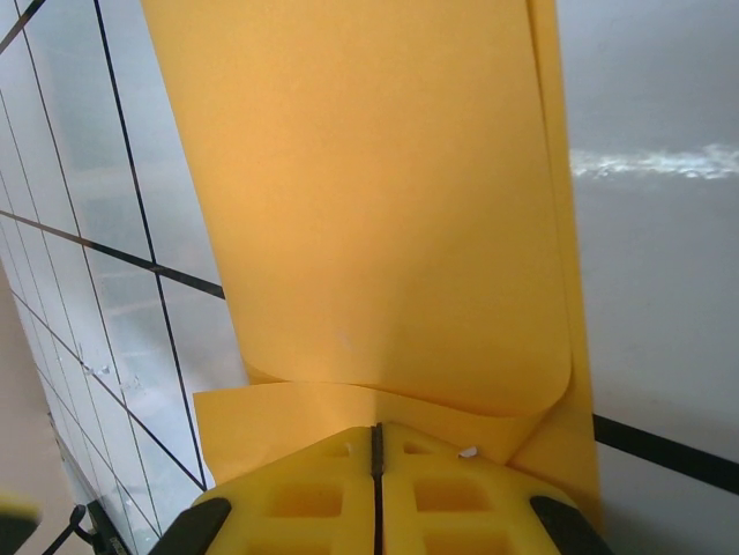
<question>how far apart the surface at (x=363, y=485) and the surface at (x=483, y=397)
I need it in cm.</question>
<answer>approximately 2.3cm</answer>
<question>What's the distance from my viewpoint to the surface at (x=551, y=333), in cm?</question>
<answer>approximately 6.2cm</answer>
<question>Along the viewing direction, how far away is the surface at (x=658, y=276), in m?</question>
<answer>approximately 0.050m</answer>
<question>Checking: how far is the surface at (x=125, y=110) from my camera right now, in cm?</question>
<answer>approximately 14.5cm</answer>
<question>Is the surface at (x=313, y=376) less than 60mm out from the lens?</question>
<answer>nope</answer>
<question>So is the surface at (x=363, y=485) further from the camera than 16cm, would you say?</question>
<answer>nope</answer>
